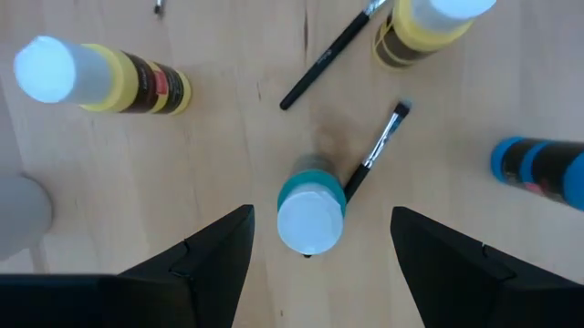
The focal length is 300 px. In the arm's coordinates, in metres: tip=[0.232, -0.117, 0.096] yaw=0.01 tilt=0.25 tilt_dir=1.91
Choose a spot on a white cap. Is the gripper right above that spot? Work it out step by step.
White cap: pixel (310, 216)
Going straight down, the gripper lands at: (321, 211)
Offset right in the picture: about -0.004 m
Offset up in the picture: about -0.002 m
Picture right, in the arm's axes = (cos(yaw), sin(yaw)) = (cos(0.01), sin(0.01)) = (1.000, 0.010)
Picture up, in the arm's axes = (-sin(yaw), cos(yaw)) = (-0.010, 1.000)
Move = offset right * picture right + offset up * picture up = -0.004 * (1.000, 0.010) + (-0.002) * (-0.010, 1.000) = (-0.004, -0.002) m
New position = tip + move = (0.232, -0.117) + (-0.004, -0.002) = (0.228, -0.119) m
Distance to move = sqrt((-0.004)^2 + (-0.002)^2) = 0.004 m
Lined up (within 0.02 m)? 0.004 < 0.02, so yes
